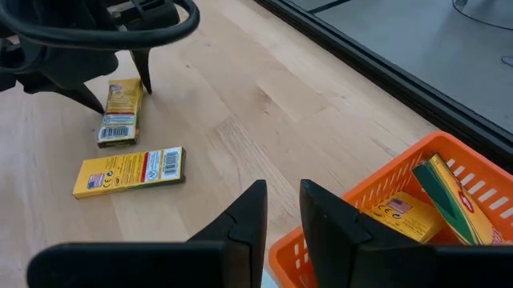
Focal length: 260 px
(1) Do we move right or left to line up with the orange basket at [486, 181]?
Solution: Right, I think.
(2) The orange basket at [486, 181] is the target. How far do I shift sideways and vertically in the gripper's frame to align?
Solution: Move the gripper 13.9 cm to the right and 2.5 cm down.
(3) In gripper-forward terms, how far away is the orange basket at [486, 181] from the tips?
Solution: Still 5.3 cm.
